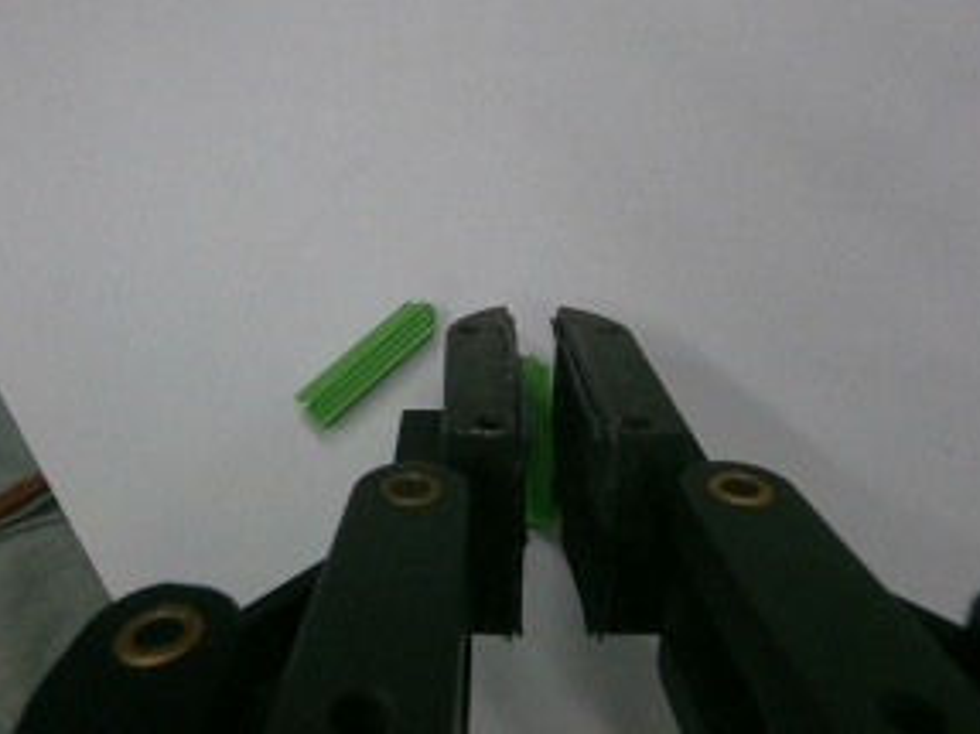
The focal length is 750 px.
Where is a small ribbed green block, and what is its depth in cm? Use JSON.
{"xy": [377, 353], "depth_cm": 11.5}
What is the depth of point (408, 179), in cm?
13.4
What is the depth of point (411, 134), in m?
0.14
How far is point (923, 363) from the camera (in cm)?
11.0
